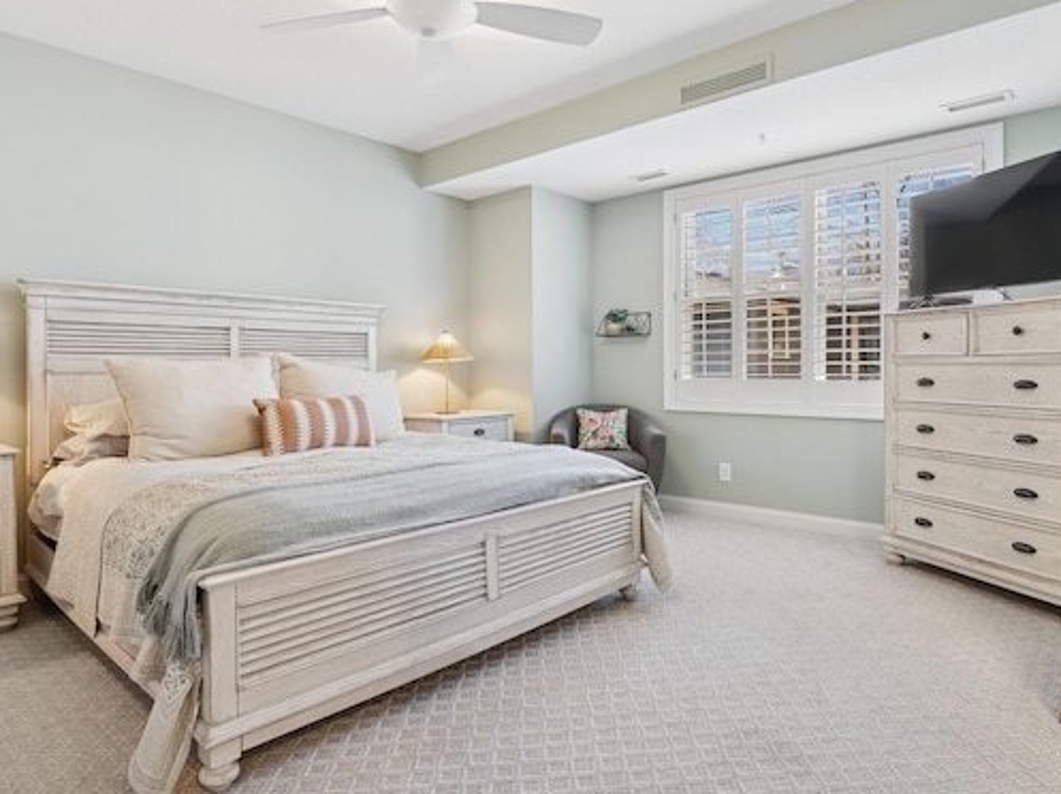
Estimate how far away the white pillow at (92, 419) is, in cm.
306.6
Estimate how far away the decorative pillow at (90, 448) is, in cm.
303.1
